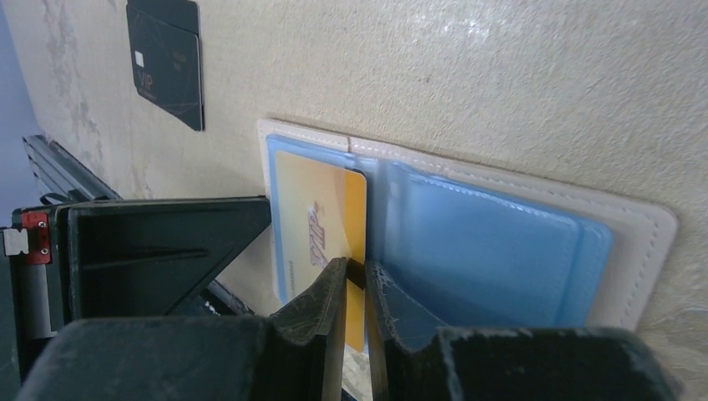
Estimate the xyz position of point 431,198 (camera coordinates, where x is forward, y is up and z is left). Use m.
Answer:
(0.124, 0.002, -0.024)

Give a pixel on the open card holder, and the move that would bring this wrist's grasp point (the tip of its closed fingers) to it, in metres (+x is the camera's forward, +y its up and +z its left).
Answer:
(643, 225), offset (-0.056, 0.021, -0.074)

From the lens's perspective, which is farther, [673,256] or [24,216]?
[24,216]

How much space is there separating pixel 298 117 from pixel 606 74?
0.378ft

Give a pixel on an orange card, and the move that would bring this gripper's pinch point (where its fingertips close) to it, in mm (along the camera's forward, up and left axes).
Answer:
(313,209), offset (11, 25, 19)

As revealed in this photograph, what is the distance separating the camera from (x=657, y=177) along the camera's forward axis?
87 mm

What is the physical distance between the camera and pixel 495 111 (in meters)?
0.107

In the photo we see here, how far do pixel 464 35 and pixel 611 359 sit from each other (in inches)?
3.89

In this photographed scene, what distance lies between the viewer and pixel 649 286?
95mm

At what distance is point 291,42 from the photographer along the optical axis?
152 millimetres

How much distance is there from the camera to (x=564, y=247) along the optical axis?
0.328 feet

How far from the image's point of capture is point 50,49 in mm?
368

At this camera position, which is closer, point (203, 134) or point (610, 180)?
point (610, 180)

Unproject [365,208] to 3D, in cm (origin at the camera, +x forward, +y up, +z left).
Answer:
(13.8, -0.1, -0.2)

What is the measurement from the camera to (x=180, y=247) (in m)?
0.167

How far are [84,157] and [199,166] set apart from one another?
26.5cm

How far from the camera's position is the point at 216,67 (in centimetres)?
19.1

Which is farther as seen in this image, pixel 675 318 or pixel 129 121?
pixel 129 121

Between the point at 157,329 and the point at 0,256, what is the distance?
5.74 inches
